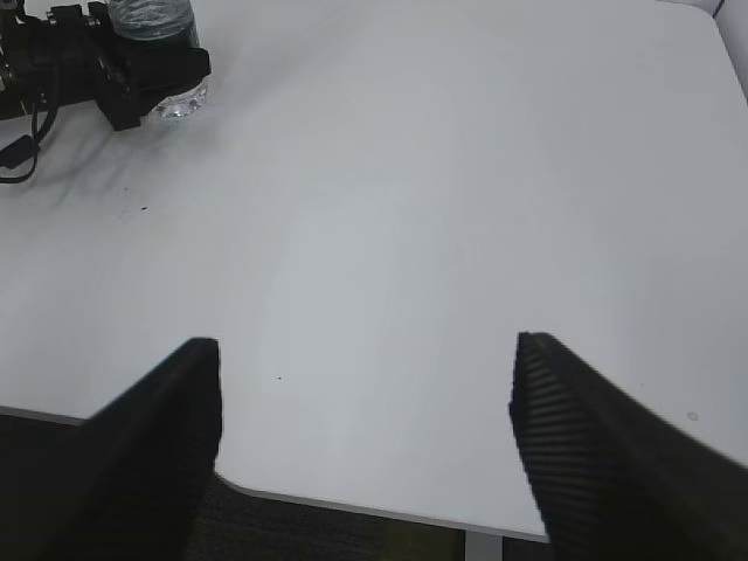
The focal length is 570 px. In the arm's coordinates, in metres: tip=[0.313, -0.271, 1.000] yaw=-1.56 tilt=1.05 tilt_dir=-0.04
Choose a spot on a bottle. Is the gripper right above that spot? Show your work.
Bottle: pixel (154, 23)
Going straight down, the gripper lands at: (327, 558)
Offset right in the picture ≈ -0.142 m
Offset up in the picture ≈ 0.348 m
Picture right, in the arm's axes = (cos(yaw), sin(yaw)) = (cos(-1.56), sin(-1.56)) = (0.011, -1.000)
Picture up, in the arm's axes = (-sin(yaw), cos(yaw)) = (1.000, 0.011)
Move = offset right × picture right + offset up × picture up = -0.142 × (0.011, -1.000) + 0.348 × (1.000, 0.011) = (0.346, 0.146) m
Goal = tip + move = (0.313, -0.271) + (0.346, 0.146) = (0.659, -0.125) m
Distance to move = √(0.346² + 0.146²) = 0.376 m
Lined up (within 0.02 m)? 0.376 ≥ 0.02, so no
